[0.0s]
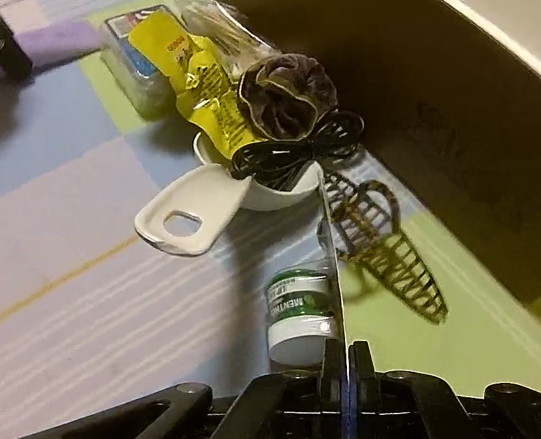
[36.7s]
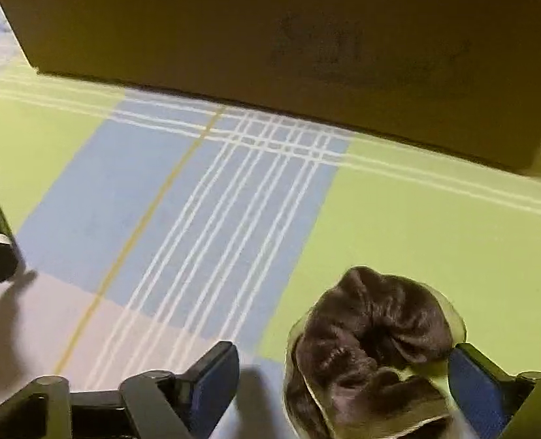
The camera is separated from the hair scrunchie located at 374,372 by 120 mm.
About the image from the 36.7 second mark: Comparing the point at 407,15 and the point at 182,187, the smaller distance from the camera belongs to the point at 407,15.
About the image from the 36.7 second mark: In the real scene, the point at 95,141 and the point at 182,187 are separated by 72 mm, point to point.
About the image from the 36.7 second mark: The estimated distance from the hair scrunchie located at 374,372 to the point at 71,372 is 129 mm.
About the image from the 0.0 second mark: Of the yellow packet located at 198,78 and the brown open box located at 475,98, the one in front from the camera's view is the brown open box.
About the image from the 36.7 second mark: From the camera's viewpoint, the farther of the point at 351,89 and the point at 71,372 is the point at 351,89.
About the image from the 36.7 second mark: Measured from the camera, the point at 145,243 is 215 mm away.
